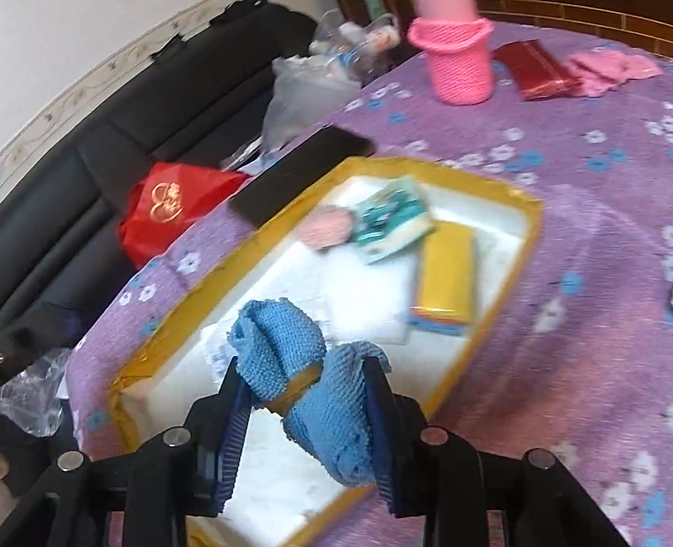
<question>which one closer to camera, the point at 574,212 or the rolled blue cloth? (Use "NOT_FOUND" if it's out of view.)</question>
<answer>The rolled blue cloth</answer>
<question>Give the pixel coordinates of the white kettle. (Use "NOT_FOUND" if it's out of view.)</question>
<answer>NOT_FOUND</answer>
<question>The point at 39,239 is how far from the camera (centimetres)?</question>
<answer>81.3 cm</answer>
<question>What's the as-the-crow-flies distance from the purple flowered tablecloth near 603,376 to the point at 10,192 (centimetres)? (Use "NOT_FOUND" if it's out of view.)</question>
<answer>145.5 cm</answer>
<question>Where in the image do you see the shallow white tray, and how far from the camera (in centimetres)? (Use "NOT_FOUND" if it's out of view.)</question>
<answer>530,228, 20.3 cm</answer>
